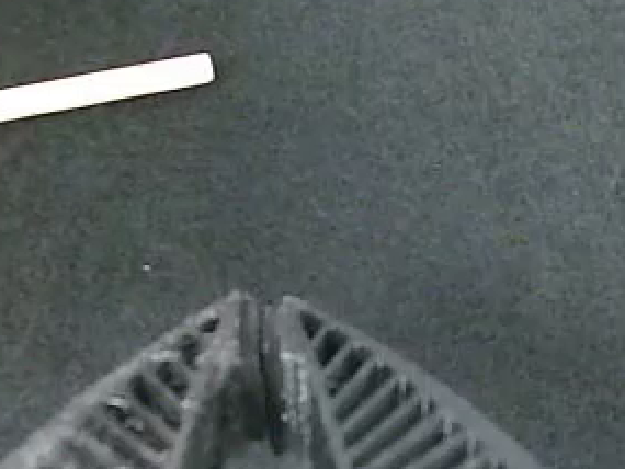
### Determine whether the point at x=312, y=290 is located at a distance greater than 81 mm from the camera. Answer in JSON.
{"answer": true}

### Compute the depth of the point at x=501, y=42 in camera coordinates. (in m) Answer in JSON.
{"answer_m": 0.199}

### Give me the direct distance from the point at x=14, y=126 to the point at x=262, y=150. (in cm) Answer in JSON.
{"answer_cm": 4.6}

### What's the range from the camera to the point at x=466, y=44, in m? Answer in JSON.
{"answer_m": 0.198}

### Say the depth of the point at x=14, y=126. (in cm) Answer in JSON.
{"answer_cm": 18.4}

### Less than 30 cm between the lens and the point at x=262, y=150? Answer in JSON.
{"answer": true}

